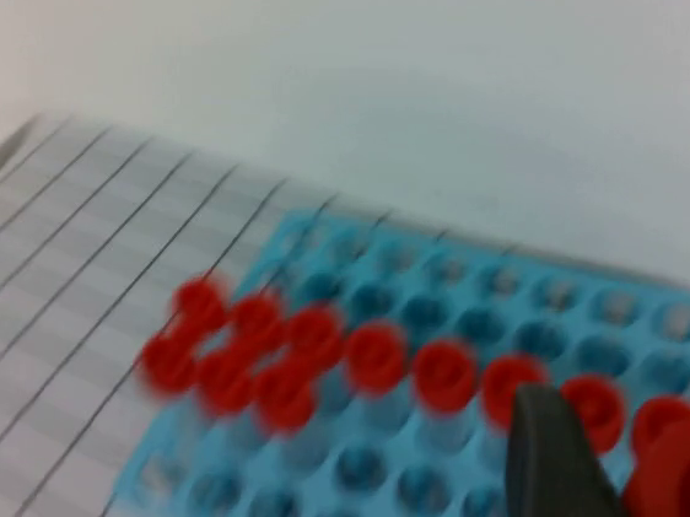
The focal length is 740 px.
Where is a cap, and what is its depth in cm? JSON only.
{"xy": [445, 366], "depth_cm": 36.0}
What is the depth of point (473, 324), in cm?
43.1
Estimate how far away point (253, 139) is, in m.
0.55
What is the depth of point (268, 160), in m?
0.56
